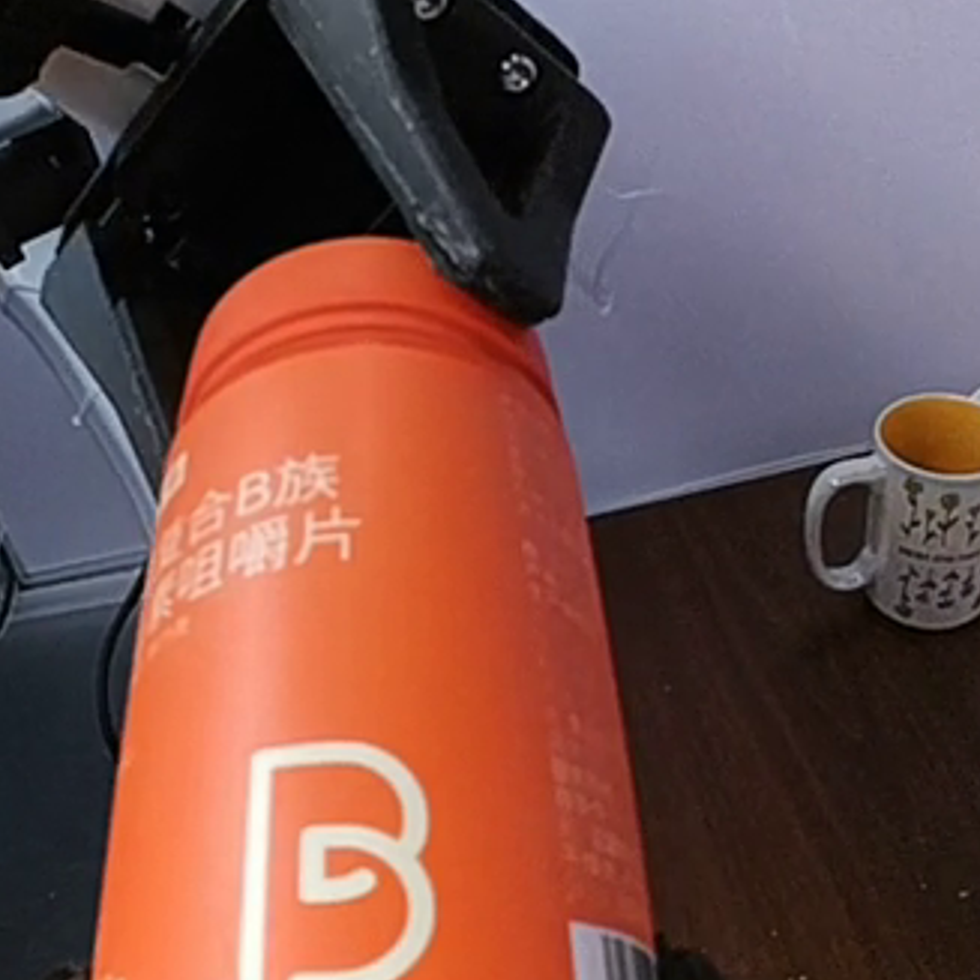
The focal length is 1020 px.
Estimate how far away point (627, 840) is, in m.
0.084
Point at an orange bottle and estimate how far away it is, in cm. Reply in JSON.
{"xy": [379, 939], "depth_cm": 6.8}
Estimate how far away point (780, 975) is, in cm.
40.4
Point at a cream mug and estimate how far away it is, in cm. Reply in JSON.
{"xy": [930, 576], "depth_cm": 52.2}
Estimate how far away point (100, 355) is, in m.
0.173
